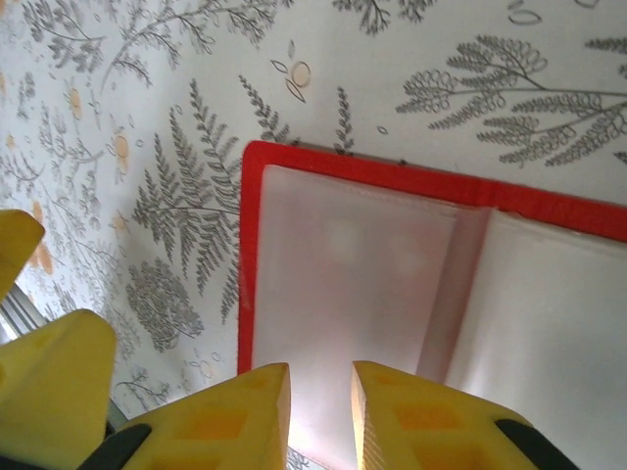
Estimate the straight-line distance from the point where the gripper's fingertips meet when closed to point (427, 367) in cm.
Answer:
3.0

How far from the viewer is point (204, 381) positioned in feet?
0.63

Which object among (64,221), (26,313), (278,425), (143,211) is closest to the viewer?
(278,425)

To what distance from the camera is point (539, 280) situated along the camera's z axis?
8.2cm

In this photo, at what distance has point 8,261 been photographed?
170 mm

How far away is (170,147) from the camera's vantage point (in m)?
0.17

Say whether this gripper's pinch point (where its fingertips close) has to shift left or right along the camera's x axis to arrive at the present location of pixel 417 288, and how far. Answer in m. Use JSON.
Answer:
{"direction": "right", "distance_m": 0.025}

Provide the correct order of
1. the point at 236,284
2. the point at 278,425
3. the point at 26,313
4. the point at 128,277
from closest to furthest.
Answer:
the point at 278,425 < the point at 236,284 < the point at 128,277 < the point at 26,313

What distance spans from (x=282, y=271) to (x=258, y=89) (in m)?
0.06

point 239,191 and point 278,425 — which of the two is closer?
point 278,425

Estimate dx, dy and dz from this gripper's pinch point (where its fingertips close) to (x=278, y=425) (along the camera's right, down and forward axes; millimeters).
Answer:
(-8, -2, -26)

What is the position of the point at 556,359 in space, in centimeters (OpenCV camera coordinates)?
(5.2, 2.7, 8.3)

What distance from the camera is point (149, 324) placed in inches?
8.59

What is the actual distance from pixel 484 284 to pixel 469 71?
0.162ft

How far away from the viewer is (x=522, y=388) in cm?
8.8

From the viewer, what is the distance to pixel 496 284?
0.09 meters

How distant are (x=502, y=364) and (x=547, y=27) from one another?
0.07m

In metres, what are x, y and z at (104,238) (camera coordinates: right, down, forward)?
(-0.131, 0.002, 0.234)

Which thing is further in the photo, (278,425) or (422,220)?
(422,220)

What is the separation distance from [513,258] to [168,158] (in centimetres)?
14.7

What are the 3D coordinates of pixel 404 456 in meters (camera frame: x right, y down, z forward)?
(0.013, 0.032, 0.055)

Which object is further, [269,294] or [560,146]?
[269,294]

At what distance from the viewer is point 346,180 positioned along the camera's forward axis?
106mm

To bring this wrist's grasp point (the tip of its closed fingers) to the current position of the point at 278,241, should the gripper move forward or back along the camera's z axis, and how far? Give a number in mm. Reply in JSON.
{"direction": "forward", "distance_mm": 32}

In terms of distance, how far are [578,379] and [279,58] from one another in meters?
0.12

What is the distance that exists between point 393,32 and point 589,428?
0.10 m

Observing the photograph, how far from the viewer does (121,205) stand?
211 mm
